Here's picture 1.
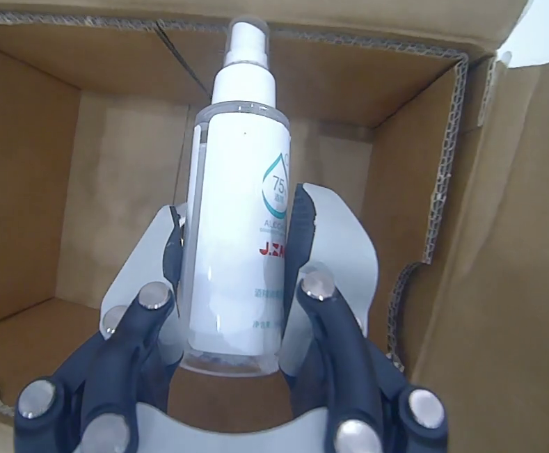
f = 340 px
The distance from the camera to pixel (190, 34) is 16.5 cm.
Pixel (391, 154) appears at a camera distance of 23.4 cm.
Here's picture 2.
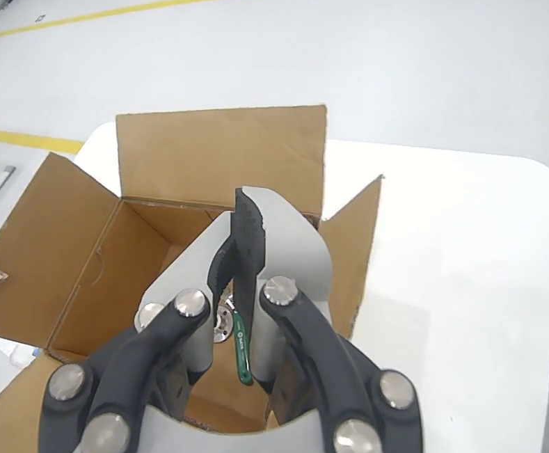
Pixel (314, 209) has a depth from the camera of 38.0 cm.
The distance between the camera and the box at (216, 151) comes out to 40.9 cm.
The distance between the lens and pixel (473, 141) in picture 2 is 125.6 cm.
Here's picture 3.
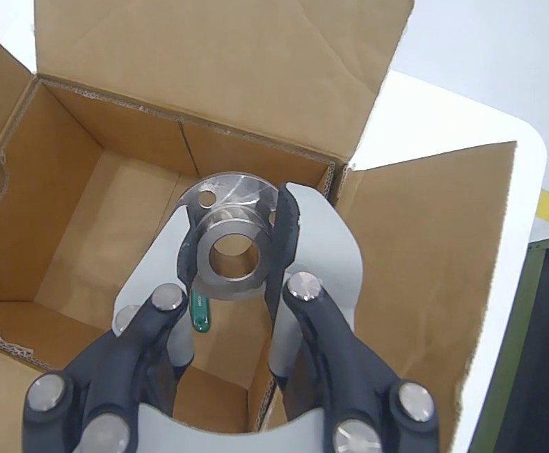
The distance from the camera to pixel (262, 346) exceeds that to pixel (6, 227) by 8.7 cm.
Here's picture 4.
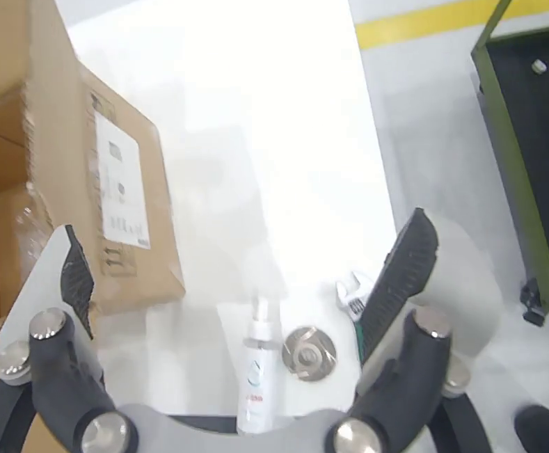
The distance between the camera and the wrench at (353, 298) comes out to 36.0 cm.
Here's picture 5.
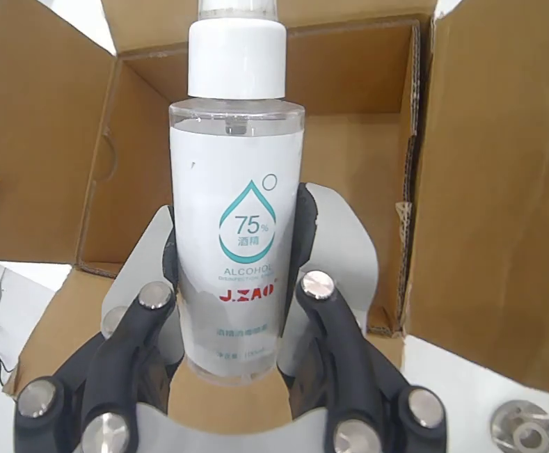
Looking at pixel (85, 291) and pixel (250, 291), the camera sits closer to pixel (250, 291).
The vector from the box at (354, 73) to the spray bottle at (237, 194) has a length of 28.8 cm.
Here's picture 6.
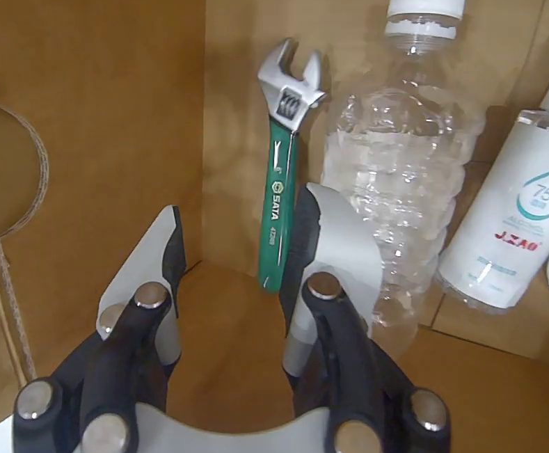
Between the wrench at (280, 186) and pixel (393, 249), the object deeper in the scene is the wrench at (280, 186).
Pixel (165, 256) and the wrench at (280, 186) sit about 12.0 cm from each other.
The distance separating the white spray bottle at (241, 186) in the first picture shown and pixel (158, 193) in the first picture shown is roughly 23.0 cm.
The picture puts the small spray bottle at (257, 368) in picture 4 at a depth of 34.0 cm.
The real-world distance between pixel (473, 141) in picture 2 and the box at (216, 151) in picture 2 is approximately 118.7 cm.
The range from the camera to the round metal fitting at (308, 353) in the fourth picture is 35.5 cm.
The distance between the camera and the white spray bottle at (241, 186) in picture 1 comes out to 11.1 cm.
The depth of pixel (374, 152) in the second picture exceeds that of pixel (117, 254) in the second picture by 10.3 cm.
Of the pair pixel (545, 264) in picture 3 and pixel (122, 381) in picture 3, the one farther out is pixel (545, 264) in picture 3.
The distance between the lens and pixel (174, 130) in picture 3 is 32.1 cm.
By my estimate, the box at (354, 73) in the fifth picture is 32.1 cm from the camera.
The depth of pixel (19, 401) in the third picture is 21.9 cm.
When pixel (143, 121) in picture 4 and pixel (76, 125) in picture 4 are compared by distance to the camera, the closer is pixel (76, 125) in picture 4.
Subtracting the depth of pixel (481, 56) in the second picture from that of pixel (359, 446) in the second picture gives -136.8 cm.
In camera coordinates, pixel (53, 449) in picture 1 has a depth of 5.9 cm.
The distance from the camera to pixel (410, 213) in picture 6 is 15.6 cm.
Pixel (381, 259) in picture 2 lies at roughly 50.2 cm from the camera.
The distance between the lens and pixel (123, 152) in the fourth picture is 33.2 cm.
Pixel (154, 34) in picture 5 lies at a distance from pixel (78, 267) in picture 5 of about 24.3 cm.
